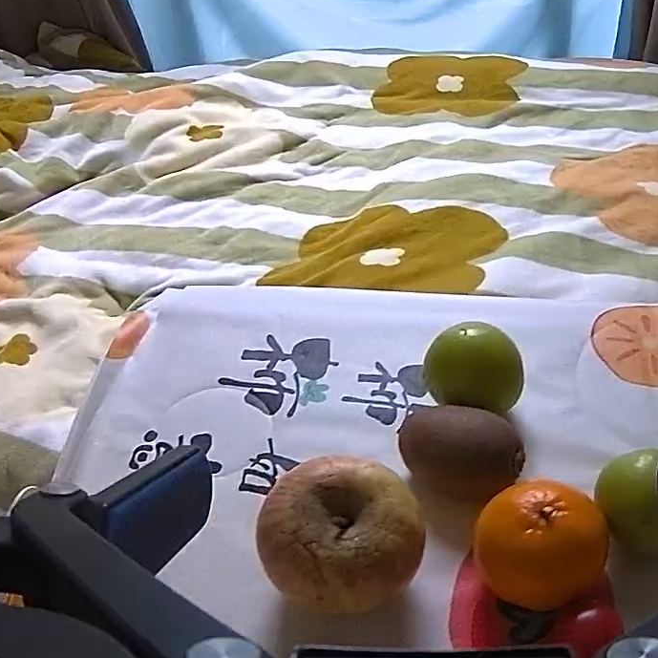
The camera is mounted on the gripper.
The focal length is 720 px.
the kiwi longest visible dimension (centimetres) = 6
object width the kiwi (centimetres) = 5
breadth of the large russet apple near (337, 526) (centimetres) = 7
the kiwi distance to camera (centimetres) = 35
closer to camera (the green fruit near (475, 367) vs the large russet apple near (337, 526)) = large russet apple
